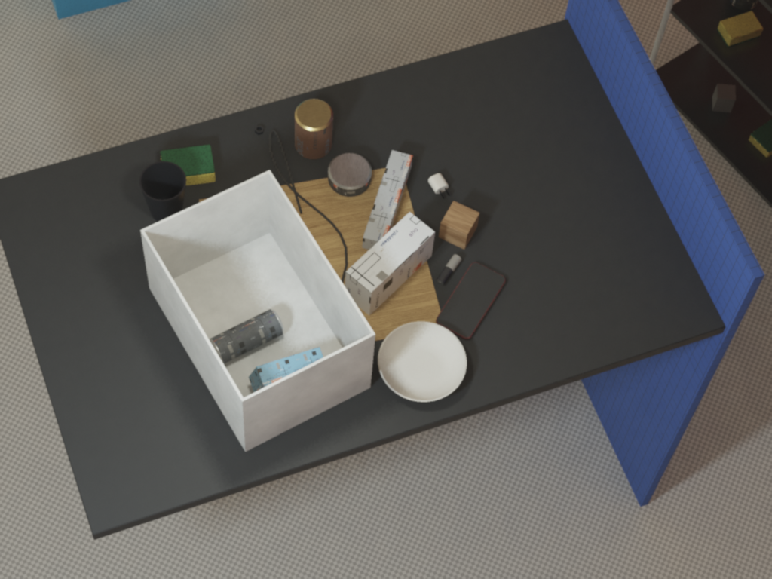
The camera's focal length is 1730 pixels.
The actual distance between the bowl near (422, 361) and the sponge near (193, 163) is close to 2.0 ft.
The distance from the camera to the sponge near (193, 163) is 10.9 ft.
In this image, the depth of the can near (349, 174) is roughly 11.0 ft.
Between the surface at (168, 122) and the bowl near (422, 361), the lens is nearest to the bowl near (422, 361).
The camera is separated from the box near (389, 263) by 10.5 ft.
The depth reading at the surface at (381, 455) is 13.5 ft.
